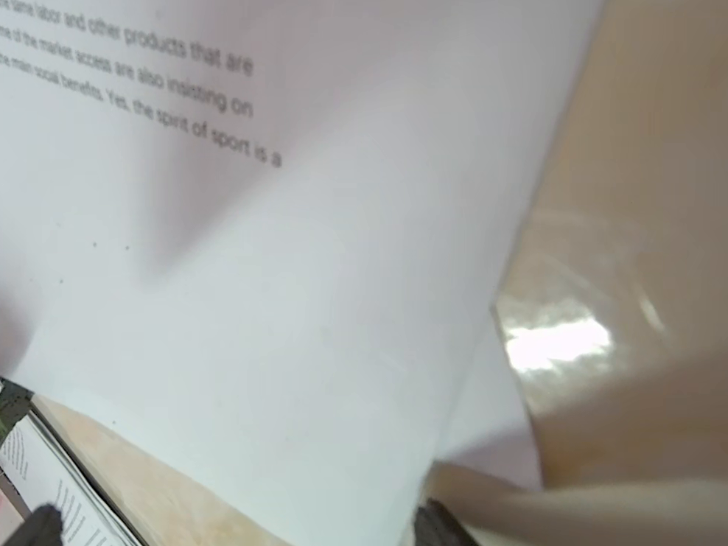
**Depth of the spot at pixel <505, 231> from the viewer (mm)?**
70

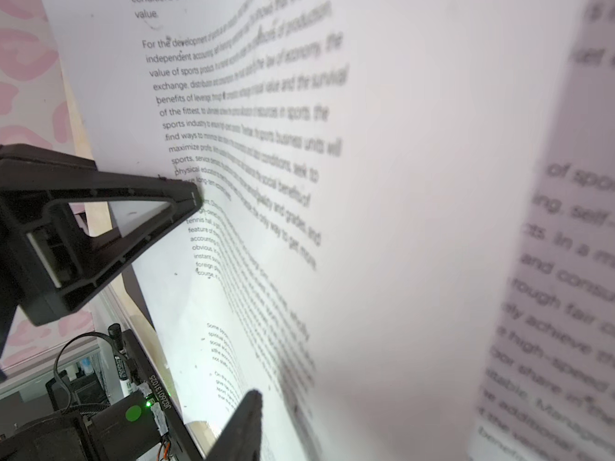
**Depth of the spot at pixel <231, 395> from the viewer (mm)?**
206

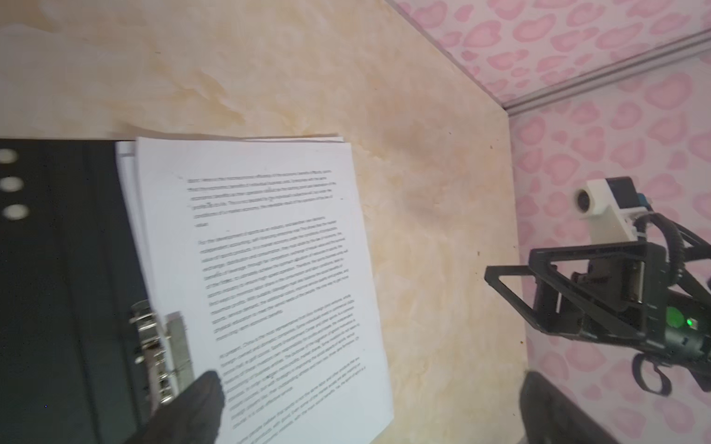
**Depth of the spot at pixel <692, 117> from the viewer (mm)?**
588

